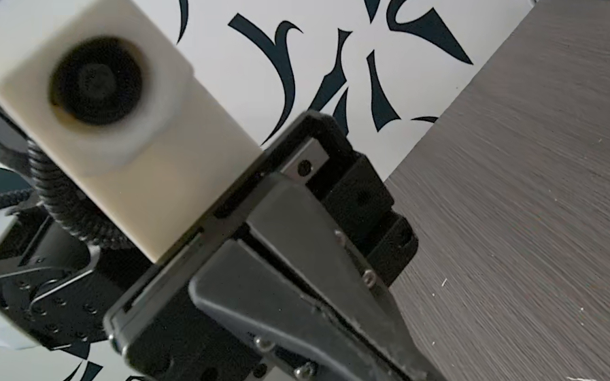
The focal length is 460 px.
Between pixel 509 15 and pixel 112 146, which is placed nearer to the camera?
pixel 112 146

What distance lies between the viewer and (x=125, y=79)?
11.4 cm

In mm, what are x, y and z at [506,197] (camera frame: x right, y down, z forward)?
(227, 7, 481)

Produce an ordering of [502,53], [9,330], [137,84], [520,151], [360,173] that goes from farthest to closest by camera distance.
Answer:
[502,53] > [520,151] > [9,330] > [360,173] > [137,84]

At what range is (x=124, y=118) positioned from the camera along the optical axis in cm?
11.8

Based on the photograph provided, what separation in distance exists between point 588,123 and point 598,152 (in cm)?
4.4

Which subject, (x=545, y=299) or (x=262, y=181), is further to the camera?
(x=545, y=299)

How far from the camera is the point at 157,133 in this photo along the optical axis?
0.123 meters

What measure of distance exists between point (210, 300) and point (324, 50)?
58.5 centimetres

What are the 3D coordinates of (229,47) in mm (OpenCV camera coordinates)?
(-91, -172, 656)

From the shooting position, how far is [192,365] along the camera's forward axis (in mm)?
152

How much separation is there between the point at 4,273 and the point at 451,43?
0.629 m

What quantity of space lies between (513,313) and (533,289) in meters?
0.029

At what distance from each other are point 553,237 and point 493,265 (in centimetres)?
6.8

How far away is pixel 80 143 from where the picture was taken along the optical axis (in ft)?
0.377

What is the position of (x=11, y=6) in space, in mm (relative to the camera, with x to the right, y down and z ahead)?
(-52, -31, 100)

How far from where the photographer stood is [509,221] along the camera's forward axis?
1.504 feet

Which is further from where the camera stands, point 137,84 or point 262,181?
point 262,181

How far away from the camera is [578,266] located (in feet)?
1.198

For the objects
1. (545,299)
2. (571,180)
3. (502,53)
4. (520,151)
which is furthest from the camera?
(502,53)

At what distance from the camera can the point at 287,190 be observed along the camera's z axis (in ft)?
0.476

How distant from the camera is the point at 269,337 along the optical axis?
0.126 meters
